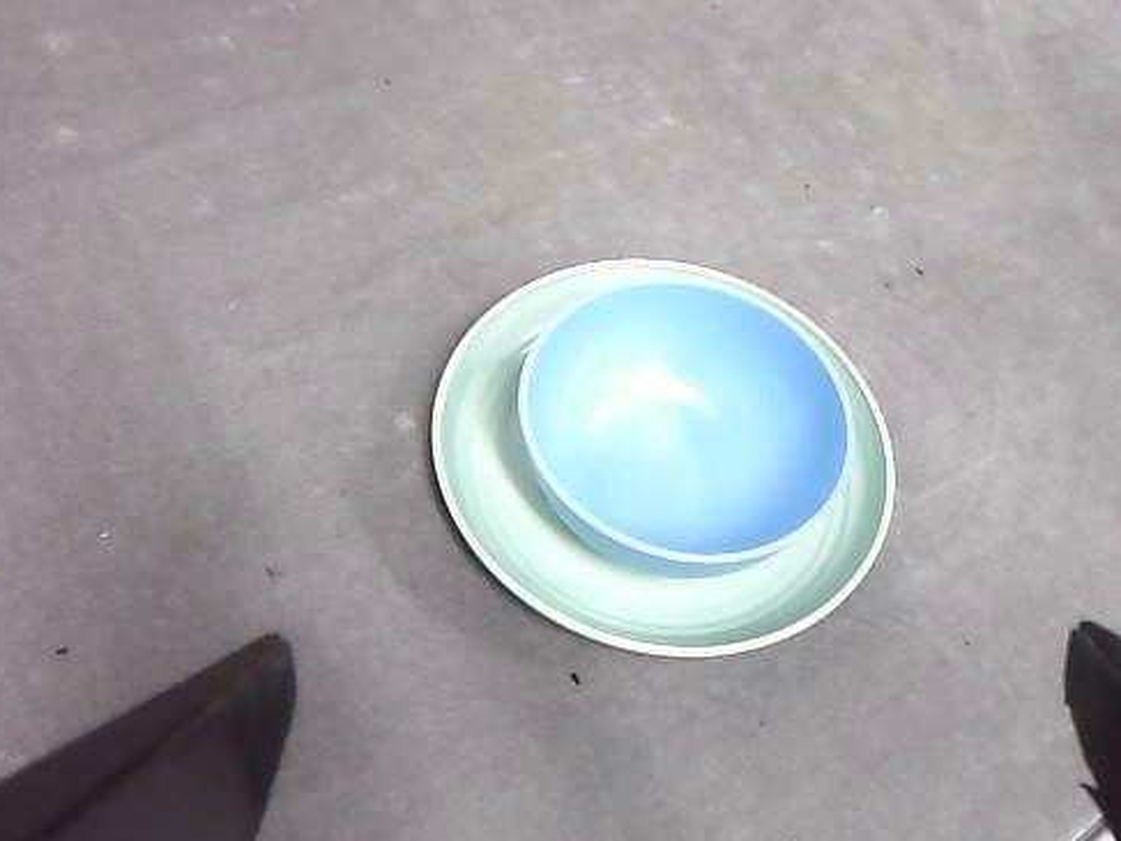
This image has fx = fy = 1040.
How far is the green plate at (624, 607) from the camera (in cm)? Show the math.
Real span ~ 19.8 cm
Edges: (453, 353), (871, 562)
Span in the image = sqrt((871 - 453)**2 + (562 - 353)**2) = 467 px
Distance = focal length * real span / span in the image = 1040 * 19.8 / 467 = 44.1 cm
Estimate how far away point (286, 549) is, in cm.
40.9
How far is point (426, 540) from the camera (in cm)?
42.4
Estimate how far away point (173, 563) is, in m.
0.397
